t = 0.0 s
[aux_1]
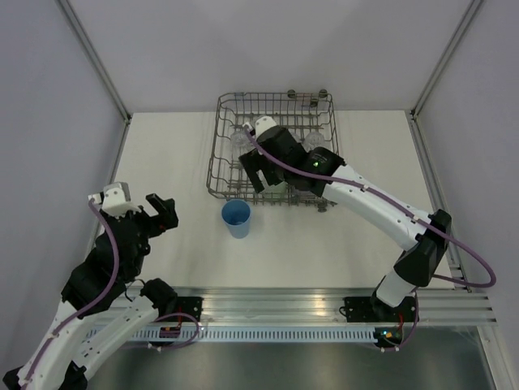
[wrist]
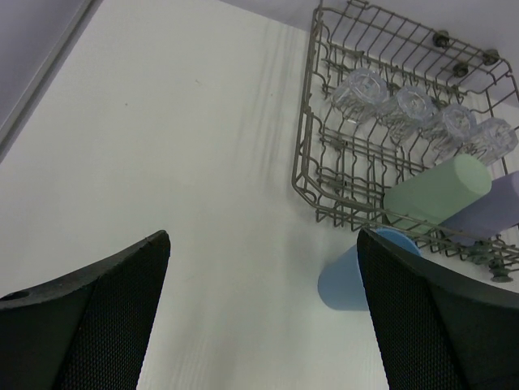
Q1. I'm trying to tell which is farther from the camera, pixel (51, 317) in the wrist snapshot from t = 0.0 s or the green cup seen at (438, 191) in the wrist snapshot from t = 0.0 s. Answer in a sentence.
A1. The green cup seen at (438, 191) in the wrist snapshot from t = 0.0 s lies farther out.

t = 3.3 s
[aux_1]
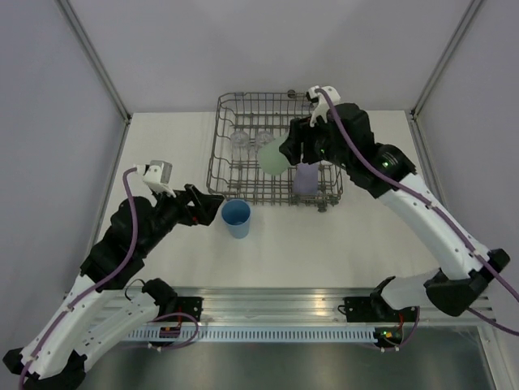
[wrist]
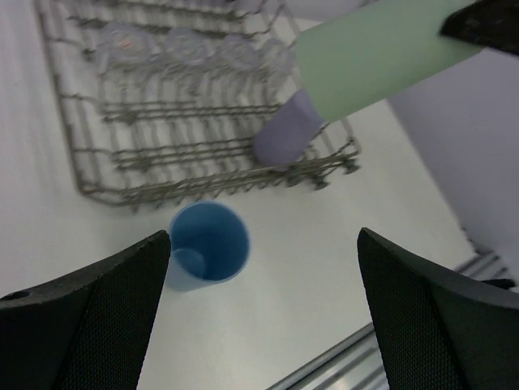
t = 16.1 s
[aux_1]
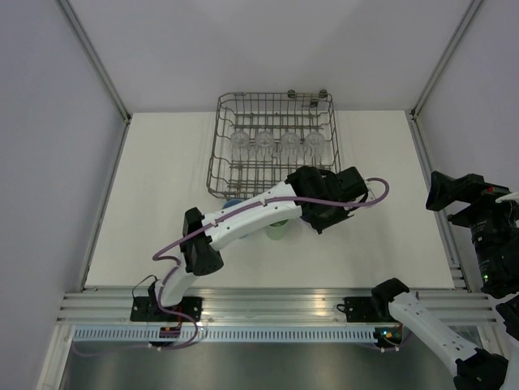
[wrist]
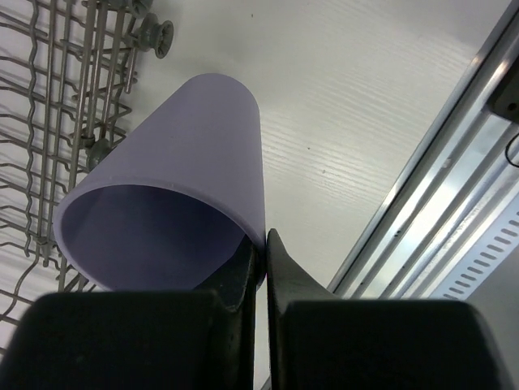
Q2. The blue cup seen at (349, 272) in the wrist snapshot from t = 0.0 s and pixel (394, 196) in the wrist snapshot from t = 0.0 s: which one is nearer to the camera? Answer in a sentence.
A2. The blue cup seen at (349, 272) in the wrist snapshot from t = 0.0 s is in front.

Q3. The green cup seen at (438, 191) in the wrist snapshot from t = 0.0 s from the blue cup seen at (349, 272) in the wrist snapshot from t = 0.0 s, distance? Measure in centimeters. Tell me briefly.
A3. About 18.0 centimetres.

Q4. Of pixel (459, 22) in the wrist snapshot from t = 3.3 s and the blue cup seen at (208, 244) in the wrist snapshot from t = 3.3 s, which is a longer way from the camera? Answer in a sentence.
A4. The blue cup seen at (208, 244) in the wrist snapshot from t = 3.3 s is further.

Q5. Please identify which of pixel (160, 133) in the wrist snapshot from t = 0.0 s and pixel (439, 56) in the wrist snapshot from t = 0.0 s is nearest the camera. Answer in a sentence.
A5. Pixel (160, 133) in the wrist snapshot from t = 0.0 s is nearer the lens.

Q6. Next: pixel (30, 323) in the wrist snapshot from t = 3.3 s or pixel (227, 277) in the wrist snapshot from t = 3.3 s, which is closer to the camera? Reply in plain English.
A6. Pixel (30, 323) in the wrist snapshot from t = 3.3 s, by the look of it.

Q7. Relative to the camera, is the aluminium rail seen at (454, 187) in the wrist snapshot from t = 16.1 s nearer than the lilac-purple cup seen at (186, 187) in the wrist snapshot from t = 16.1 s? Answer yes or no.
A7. No.

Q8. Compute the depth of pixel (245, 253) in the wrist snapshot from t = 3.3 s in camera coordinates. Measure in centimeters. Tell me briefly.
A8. I'd estimate 33.6 centimetres.

